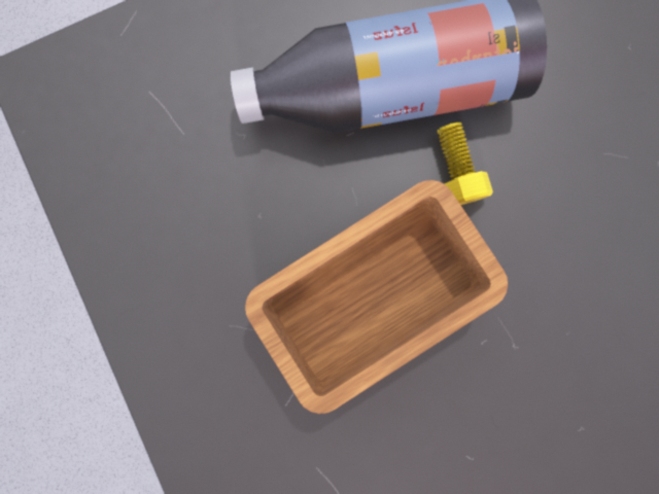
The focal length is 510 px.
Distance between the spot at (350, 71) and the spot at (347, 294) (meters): 0.130
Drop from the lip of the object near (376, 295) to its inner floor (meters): 0.041
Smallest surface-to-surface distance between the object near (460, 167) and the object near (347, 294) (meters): 0.004
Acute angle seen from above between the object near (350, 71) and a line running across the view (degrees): 10
